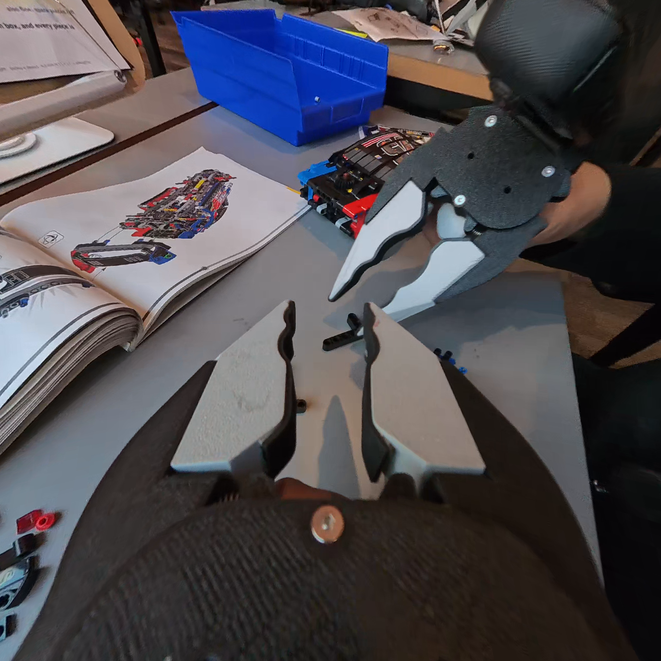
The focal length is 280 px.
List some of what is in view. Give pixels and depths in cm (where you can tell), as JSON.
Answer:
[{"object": "partly built car", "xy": [352, 182], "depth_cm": 28.3}, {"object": "blue plastic bin", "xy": [286, 71], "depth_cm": 35.9}, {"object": "open instruction book", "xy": [150, 232], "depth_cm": 27.0}, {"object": "small black bush", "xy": [301, 405]}, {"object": "black L-shaped beam", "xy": [341, 338], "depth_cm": 23.4}, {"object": "grey table", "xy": [214, 357]}]

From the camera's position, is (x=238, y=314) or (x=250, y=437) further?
(x=238, y=314)

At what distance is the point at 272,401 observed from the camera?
0.258ft

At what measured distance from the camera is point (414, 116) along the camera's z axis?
560mm

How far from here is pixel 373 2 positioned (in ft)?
2.201

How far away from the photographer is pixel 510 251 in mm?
164

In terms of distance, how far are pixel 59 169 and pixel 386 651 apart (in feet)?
1.692

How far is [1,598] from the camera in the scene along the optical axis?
0.130m

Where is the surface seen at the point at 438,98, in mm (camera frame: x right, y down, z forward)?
(217, -465, 556)

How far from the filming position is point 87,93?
306 millimetres

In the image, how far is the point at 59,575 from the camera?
47mm

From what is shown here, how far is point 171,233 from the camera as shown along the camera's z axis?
276 millimetres

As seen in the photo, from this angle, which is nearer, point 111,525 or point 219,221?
point 111,525

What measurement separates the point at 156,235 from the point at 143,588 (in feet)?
0.973

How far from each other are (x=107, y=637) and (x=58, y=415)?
8.07 inches

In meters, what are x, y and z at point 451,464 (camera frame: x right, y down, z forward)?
(0.028, 0.031, 0.063)

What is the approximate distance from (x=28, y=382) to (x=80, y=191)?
0.274m

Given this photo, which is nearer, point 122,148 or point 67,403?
point 67,403
